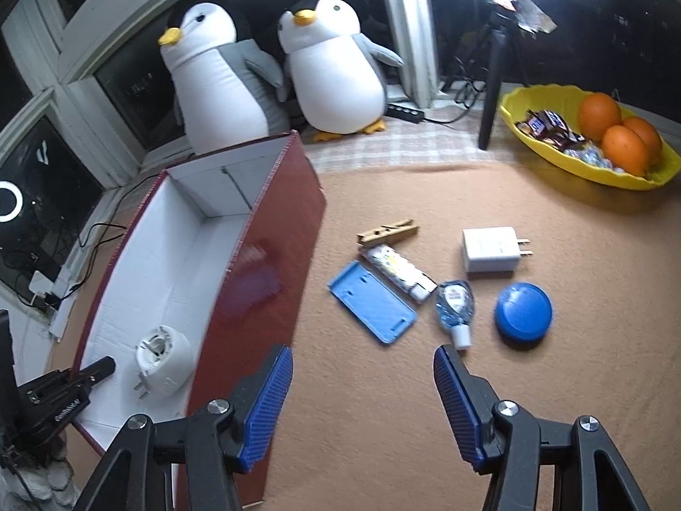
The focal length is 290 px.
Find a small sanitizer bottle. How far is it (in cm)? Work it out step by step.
Position in the image: (454, 303)
Edge pixels: (437, 315), (472, 315)
Size in the image = 472 - 437 = 35 px
Real size: about 2.8 cm
Distance = focal length * real size / size in the image = 290 * 2.8 / 35 = 23.2 cm
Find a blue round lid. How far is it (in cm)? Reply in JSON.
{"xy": [522, 309], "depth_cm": 20.8}
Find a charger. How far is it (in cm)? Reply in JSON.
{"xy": [491, 249], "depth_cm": 23.0}
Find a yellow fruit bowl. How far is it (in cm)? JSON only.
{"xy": [562, 99], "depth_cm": 30.7}
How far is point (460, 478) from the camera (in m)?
0.167
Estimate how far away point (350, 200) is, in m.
0.323
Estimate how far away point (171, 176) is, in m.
0.294
